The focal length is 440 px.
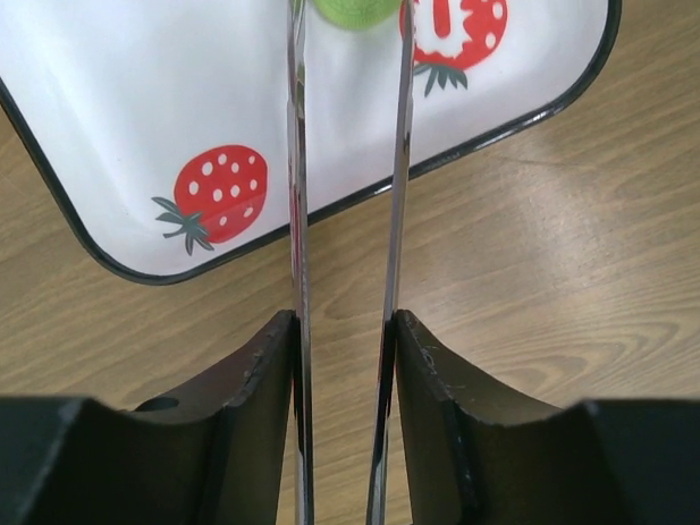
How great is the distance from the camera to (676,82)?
19.6cm

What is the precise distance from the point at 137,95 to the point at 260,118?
6.2 centimetres

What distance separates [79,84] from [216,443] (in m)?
0.221

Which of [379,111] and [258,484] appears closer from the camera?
[258,484]

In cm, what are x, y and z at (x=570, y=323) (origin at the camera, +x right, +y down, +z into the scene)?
(11.2, 3.1, 22.5)

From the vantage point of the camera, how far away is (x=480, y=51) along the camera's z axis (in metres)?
0.196

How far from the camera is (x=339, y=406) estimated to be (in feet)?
0.811

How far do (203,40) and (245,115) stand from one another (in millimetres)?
38

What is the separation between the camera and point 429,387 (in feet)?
0.277

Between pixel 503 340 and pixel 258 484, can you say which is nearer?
pixel 258 484

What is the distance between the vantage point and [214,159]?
0.714ft

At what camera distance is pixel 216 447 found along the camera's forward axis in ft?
0.204

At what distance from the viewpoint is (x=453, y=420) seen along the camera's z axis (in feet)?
0.213

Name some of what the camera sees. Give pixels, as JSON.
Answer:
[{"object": "green cookie", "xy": [356, 6]}]

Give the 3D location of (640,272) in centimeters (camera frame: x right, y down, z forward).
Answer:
(14.3, 0.5, 21.6)

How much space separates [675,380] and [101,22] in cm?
33.6

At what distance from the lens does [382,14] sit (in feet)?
0.644
